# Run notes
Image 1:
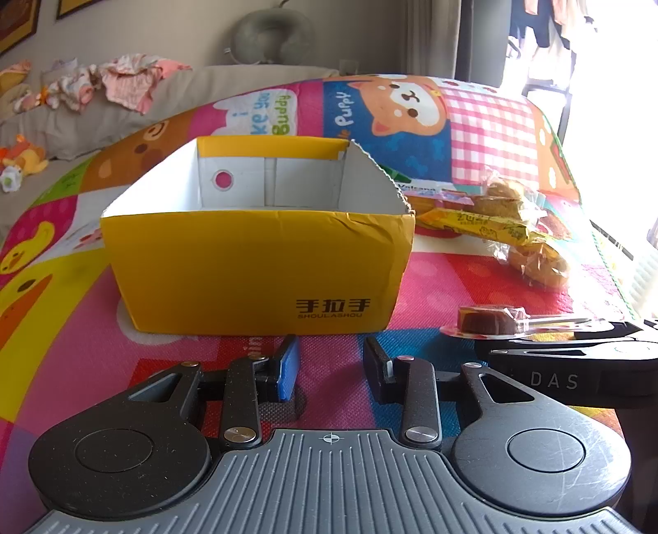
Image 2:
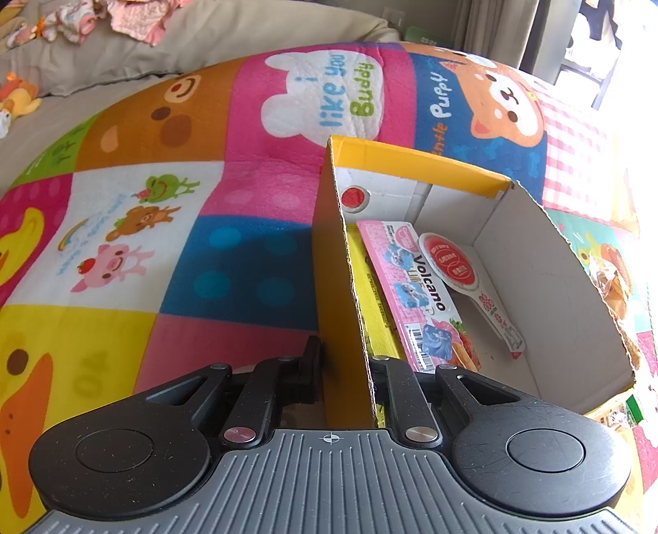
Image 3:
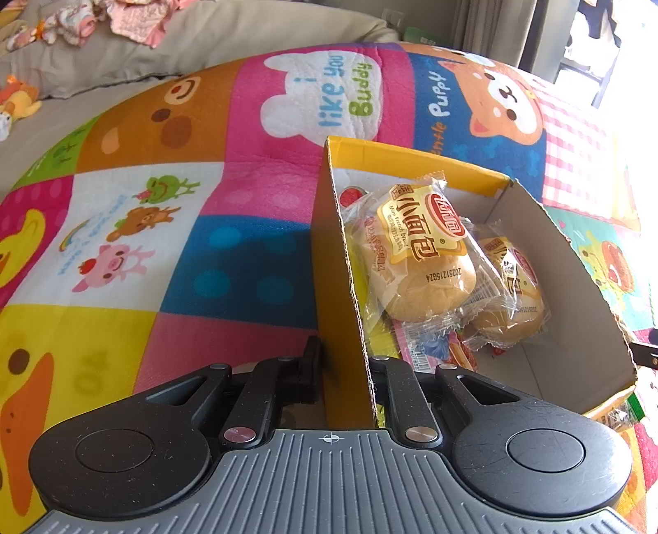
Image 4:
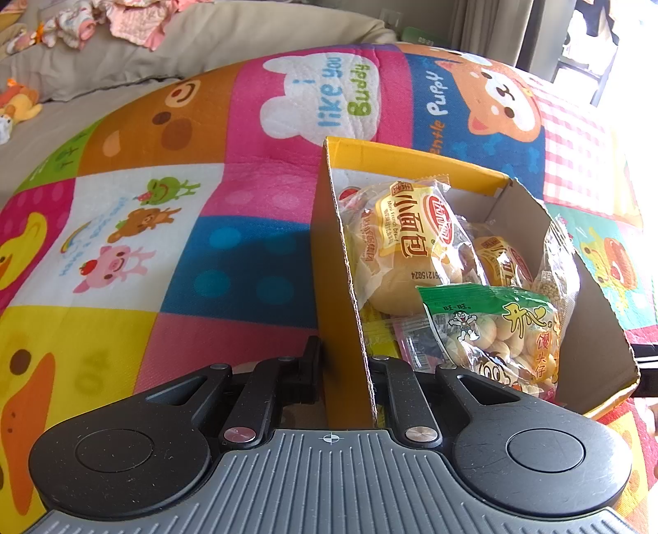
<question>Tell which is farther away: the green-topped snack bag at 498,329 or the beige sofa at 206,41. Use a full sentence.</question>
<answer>In this photo, of the green-topped snack bag at 498,329 and the beige sofa at 206,41, the more distant one is the beige sofa.</answer>
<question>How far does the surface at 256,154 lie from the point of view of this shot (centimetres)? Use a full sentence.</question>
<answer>The z-distance from the camera to the surface at 256,154 is 29.2 centimeters.</answer>
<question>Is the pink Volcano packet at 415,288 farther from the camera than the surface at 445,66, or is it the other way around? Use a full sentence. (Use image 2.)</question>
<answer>Of the pink Volcano packet at 415,288 and the surface at 445,66, the one farther from the camera is the surface at 445,66.</answer>
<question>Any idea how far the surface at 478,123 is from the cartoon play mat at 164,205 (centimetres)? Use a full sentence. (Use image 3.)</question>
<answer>The surface at 478,123 and the cartoon play mat at 164,205 sit about 35.1 centimeters from each other.</answer>
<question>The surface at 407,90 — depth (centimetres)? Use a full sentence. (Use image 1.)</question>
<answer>From the look of it, the surface at 407,90 is 42.7 centimeters from the camera.</answer>
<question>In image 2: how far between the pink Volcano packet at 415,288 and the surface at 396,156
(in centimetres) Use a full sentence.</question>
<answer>The 3D distance between the pink Volcano packet at 415,288 and the surface at 396,156 comes to 9.0 centimeters.</answer>
